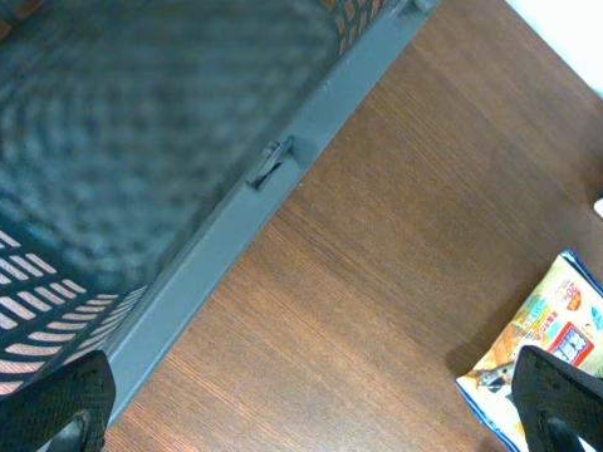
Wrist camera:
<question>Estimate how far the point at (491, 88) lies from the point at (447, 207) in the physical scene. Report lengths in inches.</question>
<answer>approximately 6.7 in</answer>
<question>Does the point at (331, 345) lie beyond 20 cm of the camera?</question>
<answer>yes</answer>
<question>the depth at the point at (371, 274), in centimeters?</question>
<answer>approximately 45.1 cm</answer>
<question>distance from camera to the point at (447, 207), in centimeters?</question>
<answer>approximately 47.7 cm</answer>
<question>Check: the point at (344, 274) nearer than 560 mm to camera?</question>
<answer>yes</answer>
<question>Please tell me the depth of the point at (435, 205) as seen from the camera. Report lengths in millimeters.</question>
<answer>approximately 474 mm</answer>
